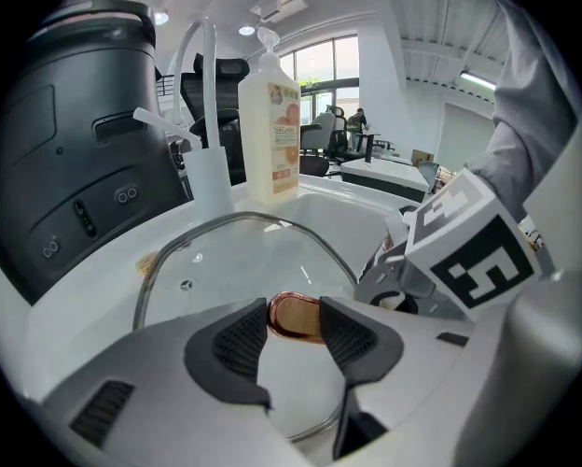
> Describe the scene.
A gripper with dark, ridged fingertips holds a small copper-brown object above a clear, rounded glass-like item on a white surface. Behind it are a pump bottle with an orange label, a white container with a tube, and a large dark machine. A cube with black-and-white markers is on the right, and an office with chairs and windows is in the background.
> Please tell me the depth of the surface at (407, 278) as seen from the camera. Report lengths in inches. Digits only.
3.0
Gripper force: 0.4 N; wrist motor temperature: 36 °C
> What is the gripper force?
0.4 N
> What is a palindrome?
A palindrome is a word or phrase that reads the same forwards and backwards, such as "level".
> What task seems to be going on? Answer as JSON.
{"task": "gripping a small copper-brown piece over a clear, rounded glass-like item"}
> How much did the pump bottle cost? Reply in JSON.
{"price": null, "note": "can't tell from the photo"}
> Which sits further from the lens, the surface at (422, 239) or the soap bottle at (270, 134)?
soap bottle at (270, 134)
> Which is closer: the surface at (349, 144), the surface at (285, 113)?
surface at (285, 113)
